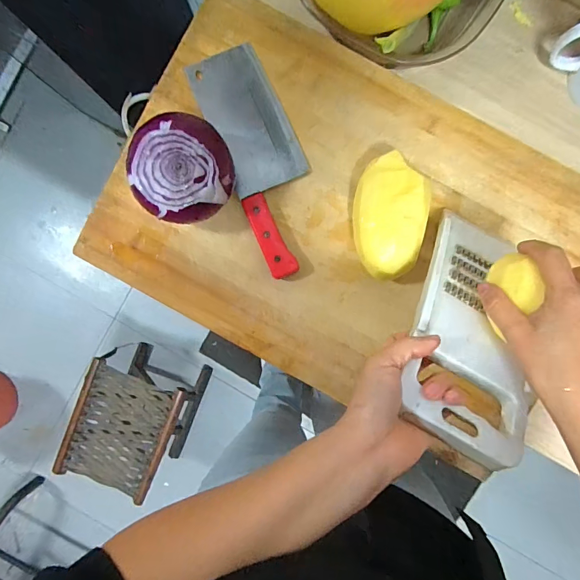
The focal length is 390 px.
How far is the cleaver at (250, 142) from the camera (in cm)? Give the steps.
Edges: (207, 58), (299, 269)
Physical size ≈ 26.4 cm
Size in the image = √((299 − 207)² + (269 − 58)²) = 230 px
Distance from the camera = focal length × physical size ÷ size in the image = 390 × 26.4 ÷ 230 = 44.8 cm
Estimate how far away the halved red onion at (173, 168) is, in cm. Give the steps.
Edges: (180, 112), (180, 224)
Physical size ≈ 12.1 cm
Size in the image = 224 − 112 = 112 px
Distance from the camera = focal length × physical size ÷ size in the image = 390 × 12.1 ÷ 112 = 42.1 cm
